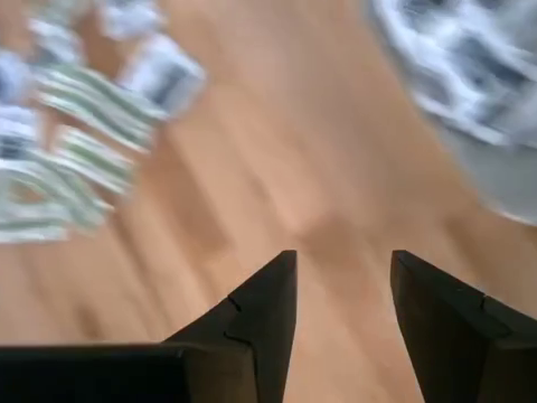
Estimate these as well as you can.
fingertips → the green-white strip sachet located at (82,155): 0.289 metres
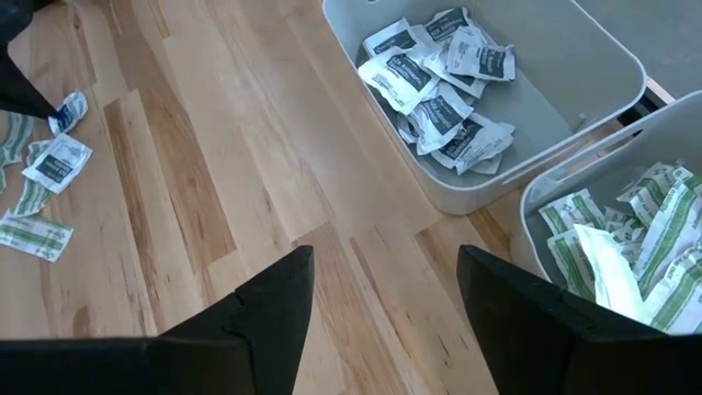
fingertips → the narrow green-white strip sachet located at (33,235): 0.408 metres
